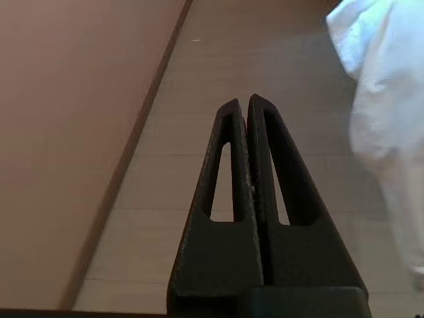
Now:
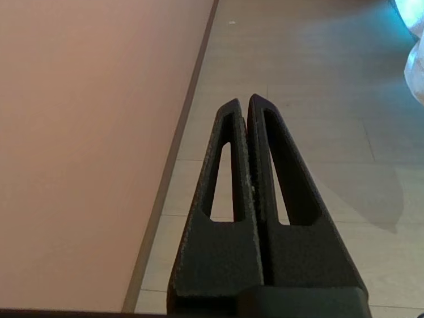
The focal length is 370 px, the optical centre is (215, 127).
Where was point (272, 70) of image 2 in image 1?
[232, 96]
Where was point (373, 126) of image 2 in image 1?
[335, 164]
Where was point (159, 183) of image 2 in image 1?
[83, 243]
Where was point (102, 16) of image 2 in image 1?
out of view
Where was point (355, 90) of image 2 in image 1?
[319, 120]
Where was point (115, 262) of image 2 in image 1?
out of view
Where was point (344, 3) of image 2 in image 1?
[318, 15]
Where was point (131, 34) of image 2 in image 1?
[26, 85]
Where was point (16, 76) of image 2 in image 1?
out of view
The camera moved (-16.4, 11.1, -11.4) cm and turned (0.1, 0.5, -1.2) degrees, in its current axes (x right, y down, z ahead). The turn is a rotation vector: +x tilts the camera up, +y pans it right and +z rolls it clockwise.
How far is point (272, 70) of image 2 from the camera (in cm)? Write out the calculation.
Match in image 1: (232, 96)
Lens distortion: small
Without the rotation = (232, 96) rotated by (-0.1, -0.5, 1.2) degrees = (229, 97)
Disparity in x = 229 - 272 = -43 px
Pixels from centre = 229 - 215 = 14 px
Depth = (focal length · move right - pixels from centre · move ahead) / disparity = (370 · (-16.4) - 14 · (-11.4)) / (-43) = (-6068 - (-159.6)) / (-43) = -5908.4 / (-43) = 137.4 cm
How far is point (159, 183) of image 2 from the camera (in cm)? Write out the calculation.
Match in image 1: (83, 243)
Lens distortion: small
Without the rotation = (83, 243) rotated by (-0.1, -0.5, 1.2) degrees = (77, 241)
Disparity in x = 77 - 159 = -82 px
Pixels from centre = 77 - 215 = -138 px
Depth = (focal length · move right - pixels from centre · move ahead) / disparity = (370 · (-16.4) - (-138) · (-11.4)) / (-82) = (-6068 - 1573.2) / (-82) = -7641.2 / (-82) = 93.2 cm
